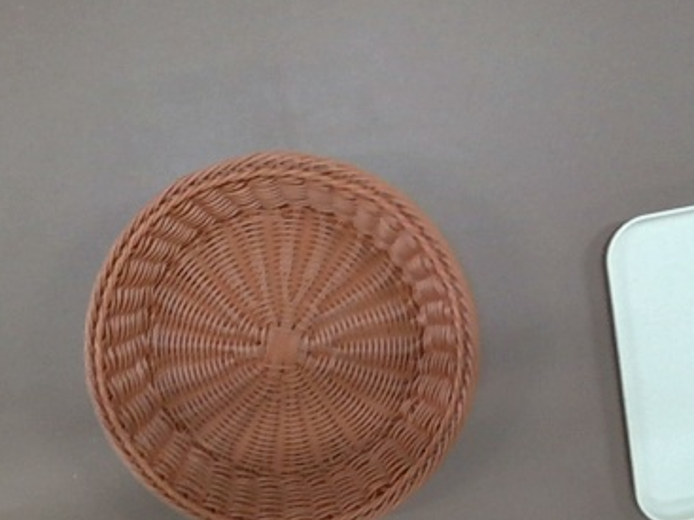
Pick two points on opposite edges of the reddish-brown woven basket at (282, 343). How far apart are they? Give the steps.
Real span ≈ 28.7 cm
Edge pixels: (87, 346), (475, 346)
Span in the image = 475 - 87 = 388 px
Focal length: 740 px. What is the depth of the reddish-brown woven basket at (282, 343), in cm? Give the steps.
Depth = focal length · real span / span in the image = 740 · 28.7 / 388 = 54.7 cm
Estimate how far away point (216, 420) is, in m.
0.597
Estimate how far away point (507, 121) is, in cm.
57.2
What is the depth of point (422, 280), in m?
0.562
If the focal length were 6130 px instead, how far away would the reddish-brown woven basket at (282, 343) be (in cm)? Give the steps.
Depth = focal length · real span / span in the image = 6130 · 28.7 / 388 = 453.4 cm
